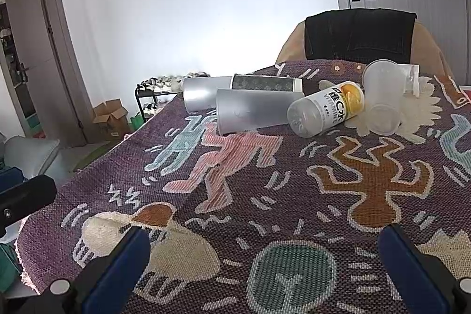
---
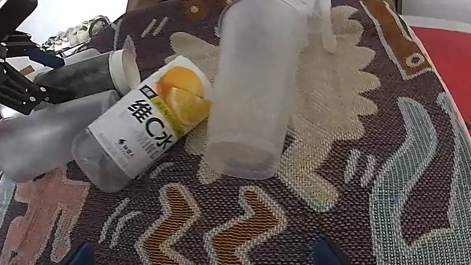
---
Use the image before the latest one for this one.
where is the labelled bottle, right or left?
Right
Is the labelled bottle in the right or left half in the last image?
Left
